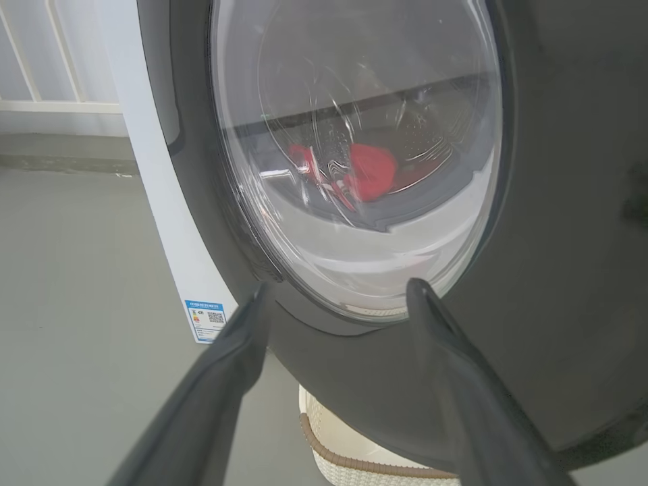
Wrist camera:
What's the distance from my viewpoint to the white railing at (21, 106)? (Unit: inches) 50.3 in
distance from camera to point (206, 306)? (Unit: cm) 60.5 cm
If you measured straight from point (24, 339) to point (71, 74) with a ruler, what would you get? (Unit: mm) 953 mm
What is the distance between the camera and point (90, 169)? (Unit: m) 1.376 m
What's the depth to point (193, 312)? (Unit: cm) 61.7 cm
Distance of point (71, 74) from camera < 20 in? no
